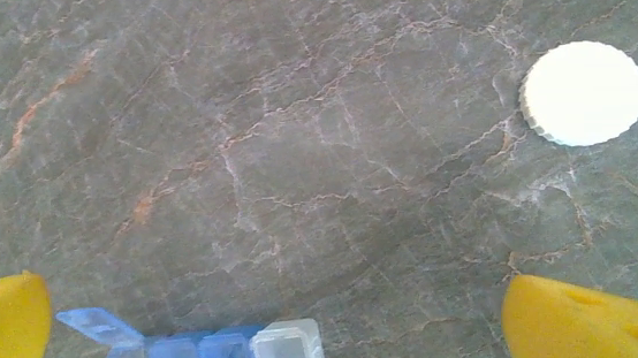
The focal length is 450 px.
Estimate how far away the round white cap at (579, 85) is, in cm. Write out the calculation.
Actual size ≈ 4.1 cm
Endpoints: (579, 42), (579, 145)
Apparent size = 145 − 42 = 103 px
Depth = focal length × actual size / apparent size = 450 × 4.1 / 103 = 17.9 cm
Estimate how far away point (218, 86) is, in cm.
25.1
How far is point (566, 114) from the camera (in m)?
0.177
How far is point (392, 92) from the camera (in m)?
0.217
